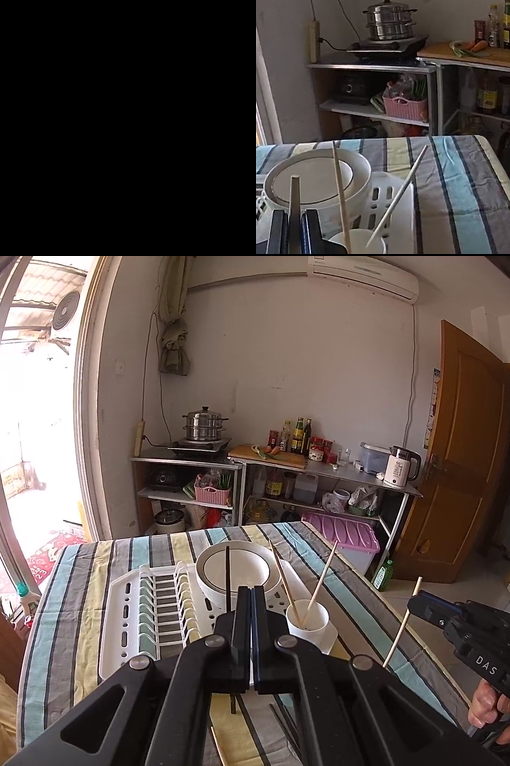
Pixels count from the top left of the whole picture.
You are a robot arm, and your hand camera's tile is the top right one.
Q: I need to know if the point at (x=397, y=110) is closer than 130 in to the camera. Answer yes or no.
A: yes
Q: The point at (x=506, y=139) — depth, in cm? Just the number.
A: 158.4
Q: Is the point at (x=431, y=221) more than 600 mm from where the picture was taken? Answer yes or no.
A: no
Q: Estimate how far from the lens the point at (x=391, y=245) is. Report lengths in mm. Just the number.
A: 375
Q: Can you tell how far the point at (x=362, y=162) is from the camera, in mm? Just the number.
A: 437
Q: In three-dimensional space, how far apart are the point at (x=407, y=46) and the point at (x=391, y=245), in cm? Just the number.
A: 116.4
